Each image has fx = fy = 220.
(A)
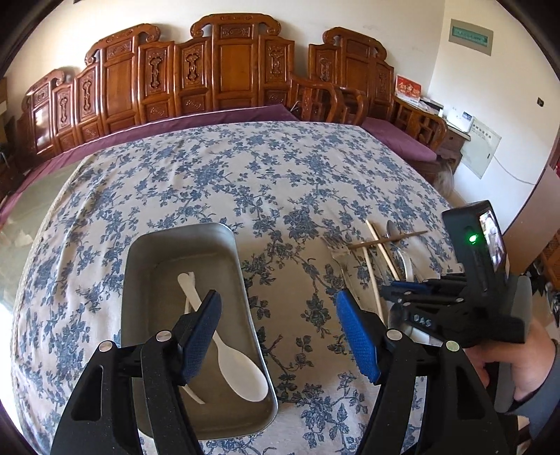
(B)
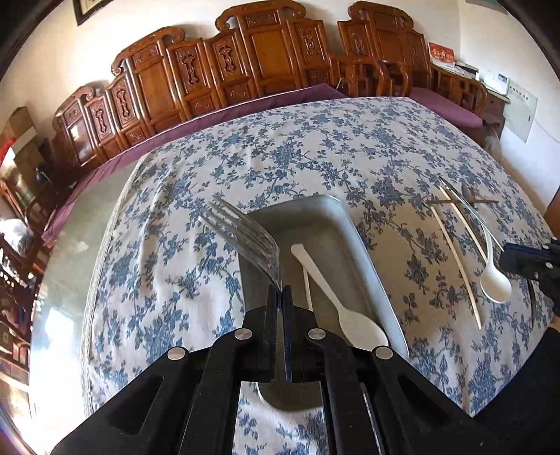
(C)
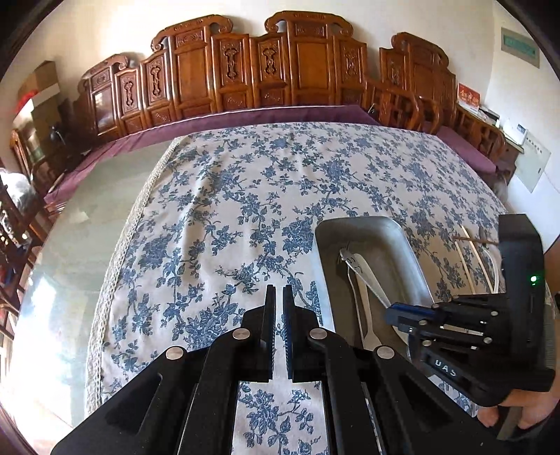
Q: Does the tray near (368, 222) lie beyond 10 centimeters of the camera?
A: Yep.
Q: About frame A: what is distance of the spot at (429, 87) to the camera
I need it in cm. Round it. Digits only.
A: 126
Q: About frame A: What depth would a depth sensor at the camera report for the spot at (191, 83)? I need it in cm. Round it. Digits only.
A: 91
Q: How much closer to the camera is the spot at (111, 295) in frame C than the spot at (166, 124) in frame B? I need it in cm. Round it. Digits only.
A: 81
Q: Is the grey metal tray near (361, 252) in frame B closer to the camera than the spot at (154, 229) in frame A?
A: Yep.
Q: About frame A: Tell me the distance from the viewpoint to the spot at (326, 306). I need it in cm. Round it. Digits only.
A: 24
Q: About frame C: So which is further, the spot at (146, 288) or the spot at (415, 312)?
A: spot at (146, 288)
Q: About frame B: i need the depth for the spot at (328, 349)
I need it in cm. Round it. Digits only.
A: 7
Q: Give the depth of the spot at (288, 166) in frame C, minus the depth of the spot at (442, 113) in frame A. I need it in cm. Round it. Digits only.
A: -75
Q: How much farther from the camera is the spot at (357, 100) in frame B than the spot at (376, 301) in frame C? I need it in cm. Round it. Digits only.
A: 32
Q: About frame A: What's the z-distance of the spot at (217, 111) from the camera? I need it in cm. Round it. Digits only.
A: 103
